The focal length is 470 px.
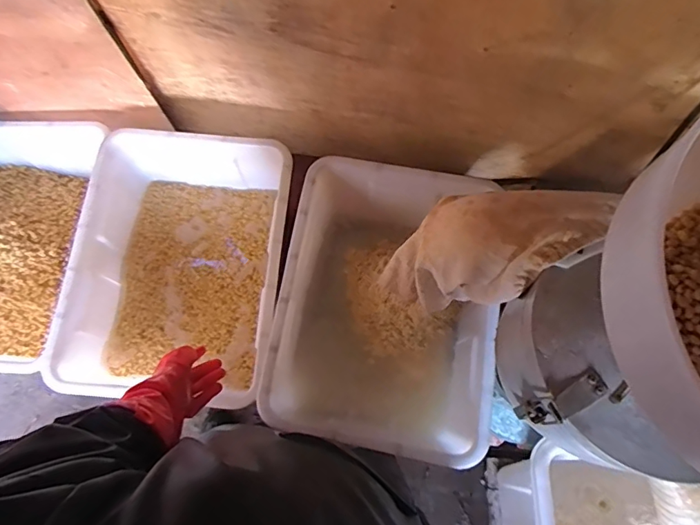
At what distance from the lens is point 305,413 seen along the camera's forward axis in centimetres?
106.1

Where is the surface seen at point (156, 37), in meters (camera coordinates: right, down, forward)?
(-0.381, -0.442, 0.927)

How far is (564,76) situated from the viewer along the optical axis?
802 mm

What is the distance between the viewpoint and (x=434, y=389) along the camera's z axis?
1.043 meters

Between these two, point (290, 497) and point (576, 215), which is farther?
point (576, 215)

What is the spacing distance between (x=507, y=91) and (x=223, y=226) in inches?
28.32

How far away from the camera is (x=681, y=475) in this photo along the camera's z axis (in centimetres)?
52.8

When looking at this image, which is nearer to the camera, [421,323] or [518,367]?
[518,367]

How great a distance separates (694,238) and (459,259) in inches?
11.13

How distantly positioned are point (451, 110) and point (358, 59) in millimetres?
232

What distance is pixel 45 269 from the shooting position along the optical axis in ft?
3.548

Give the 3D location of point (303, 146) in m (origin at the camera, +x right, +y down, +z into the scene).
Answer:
(-0.124, -0.309, 1.259)

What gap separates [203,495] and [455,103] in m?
0.849

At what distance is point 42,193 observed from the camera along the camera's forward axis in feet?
3.967

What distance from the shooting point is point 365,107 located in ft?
3.406

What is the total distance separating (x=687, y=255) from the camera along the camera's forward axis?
1.429 feet

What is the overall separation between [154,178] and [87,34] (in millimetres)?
368

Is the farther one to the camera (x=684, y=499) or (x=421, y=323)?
(x=421, y=323)

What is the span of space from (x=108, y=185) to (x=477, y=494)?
1.281m

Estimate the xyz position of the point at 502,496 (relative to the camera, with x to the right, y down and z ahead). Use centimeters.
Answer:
(38.7, 59.4, 119.8)

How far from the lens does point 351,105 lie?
103.4 centimetres

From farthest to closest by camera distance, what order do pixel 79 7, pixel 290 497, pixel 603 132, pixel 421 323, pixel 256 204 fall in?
1. pixel 256 204
2. pixel 421 323
3. pixel 603 132
4. pixel 79 7
5. pixel 290 497

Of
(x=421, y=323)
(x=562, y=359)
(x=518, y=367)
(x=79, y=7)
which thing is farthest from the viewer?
(x=421, y=323)
